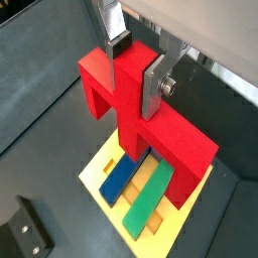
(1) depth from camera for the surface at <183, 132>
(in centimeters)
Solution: approx. 14.0 cm
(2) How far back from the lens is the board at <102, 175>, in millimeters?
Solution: approx. 379 mm
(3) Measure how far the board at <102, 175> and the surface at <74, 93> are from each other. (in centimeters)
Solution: approx. 26.4 cm
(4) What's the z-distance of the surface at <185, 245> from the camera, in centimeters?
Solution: approx. 36.7 cm
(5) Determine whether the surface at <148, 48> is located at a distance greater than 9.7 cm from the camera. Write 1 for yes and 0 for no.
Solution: 1
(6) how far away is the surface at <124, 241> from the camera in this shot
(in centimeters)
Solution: approx. 37.4 cm
